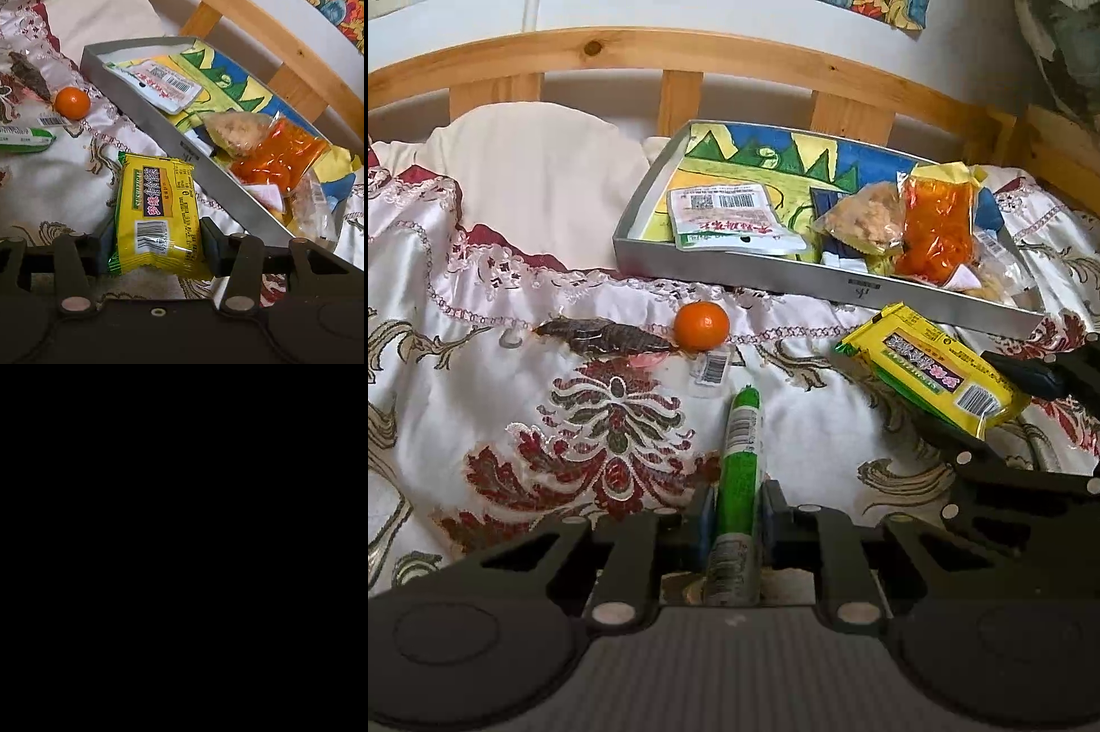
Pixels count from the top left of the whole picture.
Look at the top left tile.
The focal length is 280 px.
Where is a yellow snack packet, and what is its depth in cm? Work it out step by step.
Position in the image: (159, 209)
Edge pixels: (115, 213), (198, 216)
Apparent size = sqrt((198 - 115)^2 + (216 - 213)^2) = 83 px
Actual size: about 4.4 cm
Distance = focal length * actual size / apparent size = 280 * 4.4 / 83 = 14.8 cm
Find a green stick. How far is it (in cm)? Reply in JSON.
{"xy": [13, 138], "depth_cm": 17.6}
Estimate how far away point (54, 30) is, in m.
0.35
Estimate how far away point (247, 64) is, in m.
0.49
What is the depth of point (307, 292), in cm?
5.6
